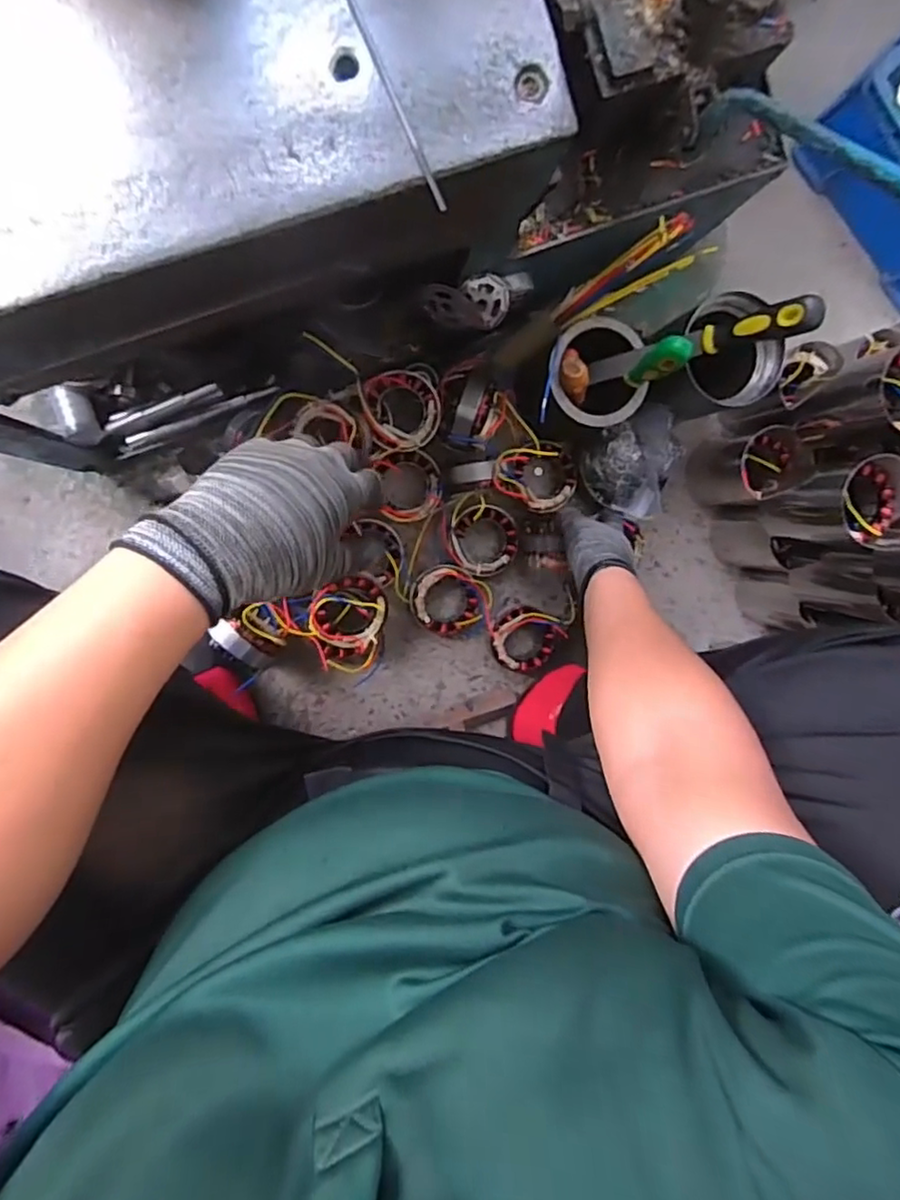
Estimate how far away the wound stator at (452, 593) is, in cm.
80.3
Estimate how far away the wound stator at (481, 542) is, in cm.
80.6
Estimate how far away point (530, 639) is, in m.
0.81
